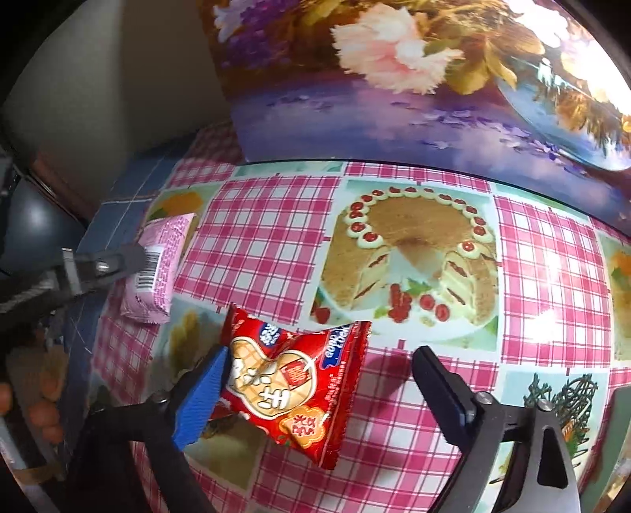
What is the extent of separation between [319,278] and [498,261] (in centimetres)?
12.0

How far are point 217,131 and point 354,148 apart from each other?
0.787ft

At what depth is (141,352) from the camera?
0.551 ft

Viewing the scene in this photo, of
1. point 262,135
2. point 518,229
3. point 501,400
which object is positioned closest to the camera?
point 501,400

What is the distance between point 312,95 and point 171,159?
28.4 cm

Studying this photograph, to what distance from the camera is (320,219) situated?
0.564 ft

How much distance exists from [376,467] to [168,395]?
0.11 metres

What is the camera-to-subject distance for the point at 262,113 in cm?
17.5

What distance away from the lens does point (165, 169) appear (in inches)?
11.57

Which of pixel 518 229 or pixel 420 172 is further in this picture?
pixel 420 172

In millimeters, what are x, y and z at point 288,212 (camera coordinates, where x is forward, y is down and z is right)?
(183, -51, -24)

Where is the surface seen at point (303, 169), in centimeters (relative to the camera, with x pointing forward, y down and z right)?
(20.0, -9.6, -1.4)

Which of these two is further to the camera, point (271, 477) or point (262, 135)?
point (262, 135)

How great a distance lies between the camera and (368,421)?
11.3cm

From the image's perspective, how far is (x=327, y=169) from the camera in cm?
19.3

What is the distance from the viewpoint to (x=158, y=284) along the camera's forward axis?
15.6 centimetres

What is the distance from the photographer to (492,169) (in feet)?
0.47
